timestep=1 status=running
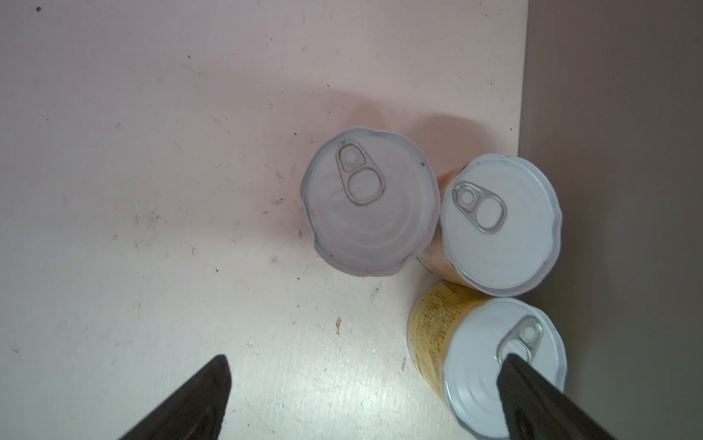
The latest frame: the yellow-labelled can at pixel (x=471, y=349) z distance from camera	15 cm.
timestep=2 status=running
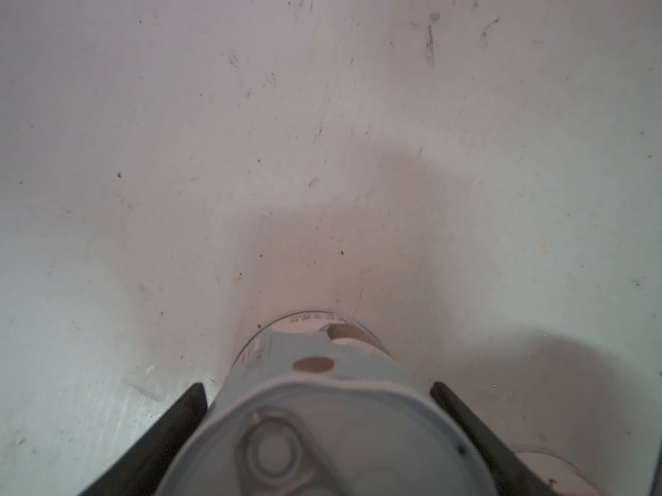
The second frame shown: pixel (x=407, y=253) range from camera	12 cm.
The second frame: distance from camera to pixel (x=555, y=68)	13 cm.
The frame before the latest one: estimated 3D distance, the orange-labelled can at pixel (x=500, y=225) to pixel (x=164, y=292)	22 cm.
